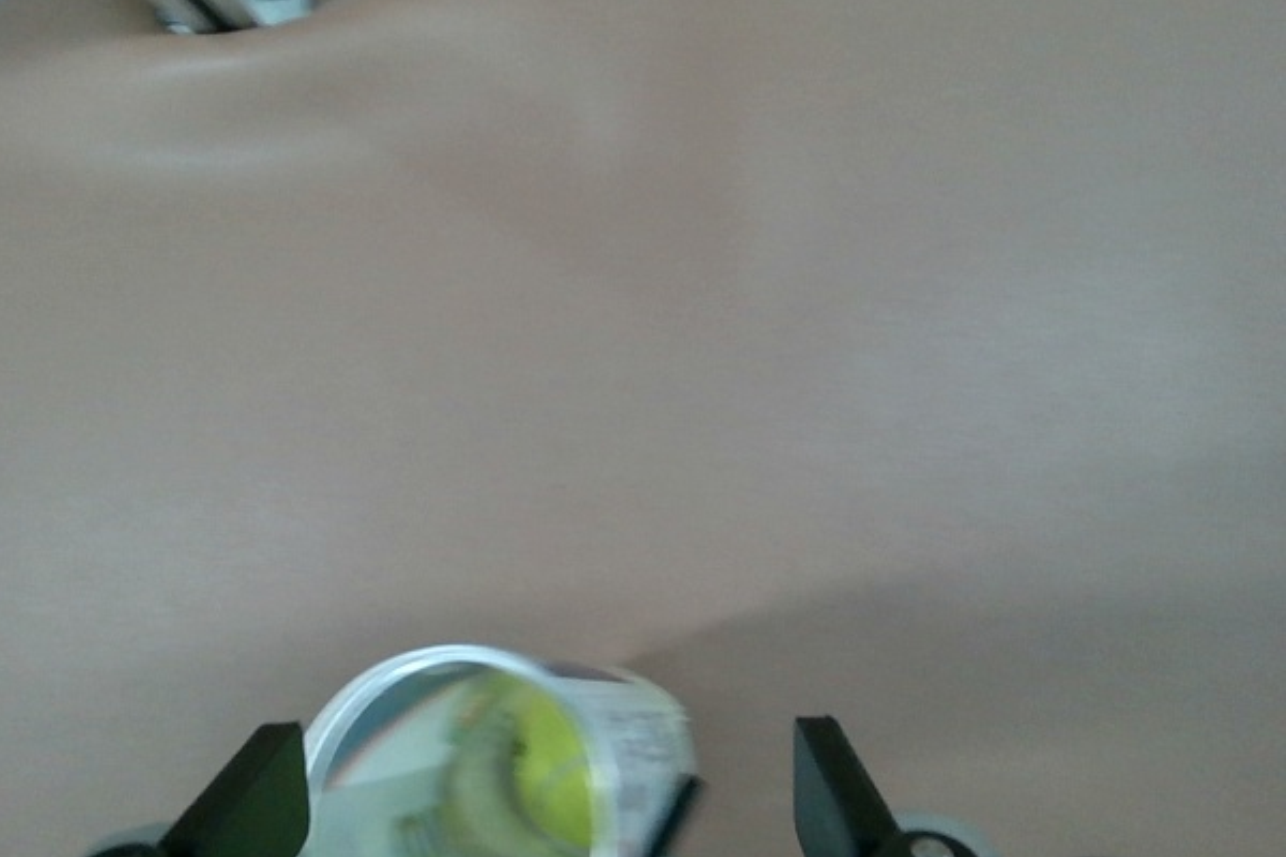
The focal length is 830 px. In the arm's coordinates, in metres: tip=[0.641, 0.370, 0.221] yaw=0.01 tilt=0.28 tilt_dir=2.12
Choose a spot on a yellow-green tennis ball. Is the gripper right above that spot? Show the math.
Yellow-green tennis ball: at (536, 783)
Going straight down, the gripper lands at: (582, 696)
Offset right in the image ≈ -0.026 m
Offset up in the image ≈ -0.041 m
Image right, in the arm's axes = (cos(yaw), sin(yaw)) = (cos(0.01), sin(0.01)) = (1.000, 0.010)
Image up, in the arm's axes = (-sin(yaw), cos(yaw)) = (-0.010, 1.000)
Move = offset right · image right + offset up · image up = -0.026 · (1.000, 0.010) + (-0.041) · (-0.010, 1.000) = (-0.026, -0.041) m
Goal = tip + move = (0.641, 0.370) + (-0.026, -0.041) = (0.615, 0.329) m
Length of the move = √((-0.026)² + (-0.041)²) = 0.049 m
Lined up (within 0.02 m)? 0.049 ≥ 0.02, so no
